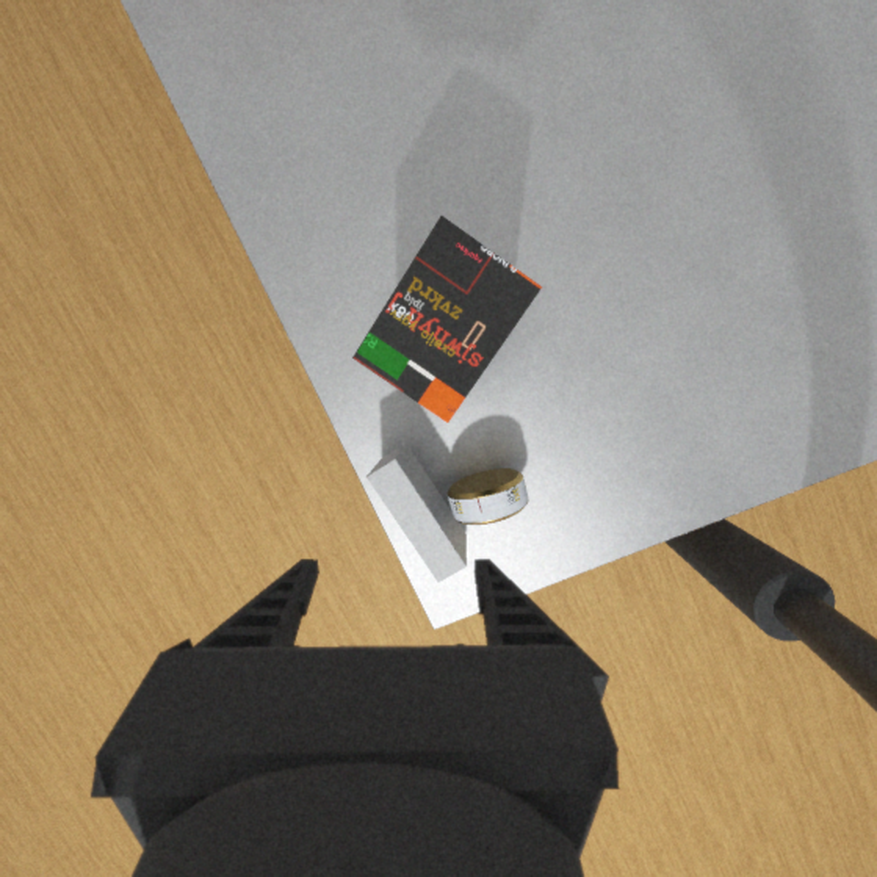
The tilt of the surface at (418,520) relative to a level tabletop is 0 degrees.
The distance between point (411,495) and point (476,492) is 6.6 cm.
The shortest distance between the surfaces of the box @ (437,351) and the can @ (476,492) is 9.1 cm.
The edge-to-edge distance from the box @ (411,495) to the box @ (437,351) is 7.5 cm.
